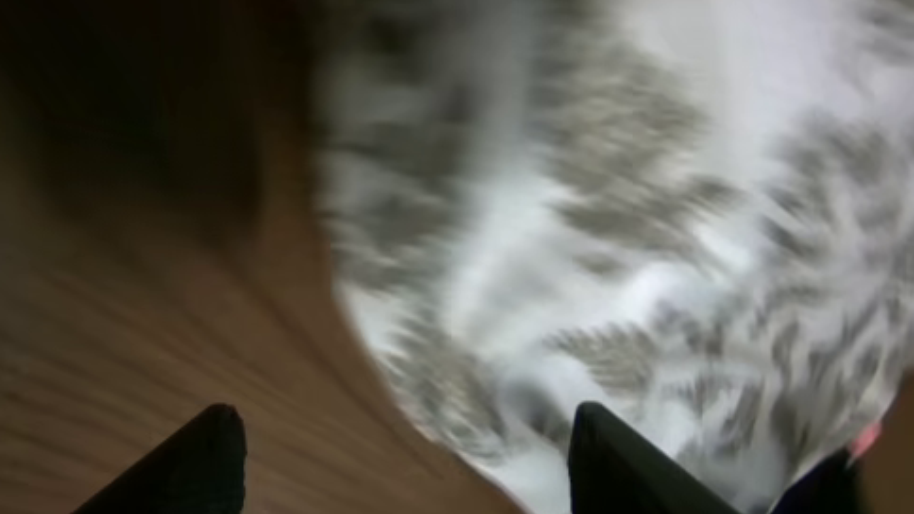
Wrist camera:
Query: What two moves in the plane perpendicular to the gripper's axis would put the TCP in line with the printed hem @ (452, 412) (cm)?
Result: right 1.5, down 3.9
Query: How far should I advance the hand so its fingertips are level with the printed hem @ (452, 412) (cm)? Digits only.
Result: 4.5
